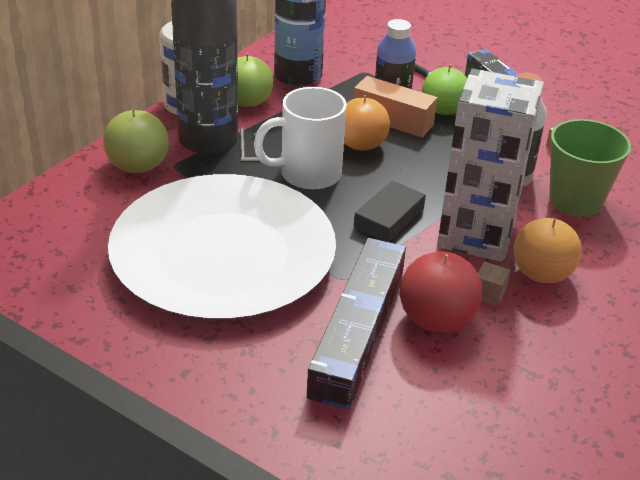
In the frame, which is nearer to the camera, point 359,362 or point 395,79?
point 359,362

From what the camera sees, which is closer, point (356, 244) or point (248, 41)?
point (356, 244)

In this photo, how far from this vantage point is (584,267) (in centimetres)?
111.3

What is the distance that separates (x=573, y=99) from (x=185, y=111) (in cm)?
54.4

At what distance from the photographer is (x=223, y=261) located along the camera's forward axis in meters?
1.09

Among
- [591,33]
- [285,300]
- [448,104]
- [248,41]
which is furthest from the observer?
[248,41]

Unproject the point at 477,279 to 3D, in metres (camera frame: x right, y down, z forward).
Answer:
(0.156, 0.039, 0.995)

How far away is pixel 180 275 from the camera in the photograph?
1.07 m

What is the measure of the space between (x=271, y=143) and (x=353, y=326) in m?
0.39

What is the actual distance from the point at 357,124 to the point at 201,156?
0.648ft

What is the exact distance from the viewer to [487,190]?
1.06m

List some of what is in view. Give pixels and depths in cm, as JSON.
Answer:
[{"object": "block", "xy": [400, 105], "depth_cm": 129.1}, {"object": "cube", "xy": [493, 282], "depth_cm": 104.3}]

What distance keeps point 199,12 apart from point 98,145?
0.23 m

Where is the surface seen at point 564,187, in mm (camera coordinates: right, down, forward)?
(283, -61, 1165)

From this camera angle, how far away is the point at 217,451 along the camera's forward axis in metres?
0.67

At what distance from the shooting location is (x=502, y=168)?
1041mm

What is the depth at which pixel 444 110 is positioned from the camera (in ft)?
4.34

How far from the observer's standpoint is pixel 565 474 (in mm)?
890
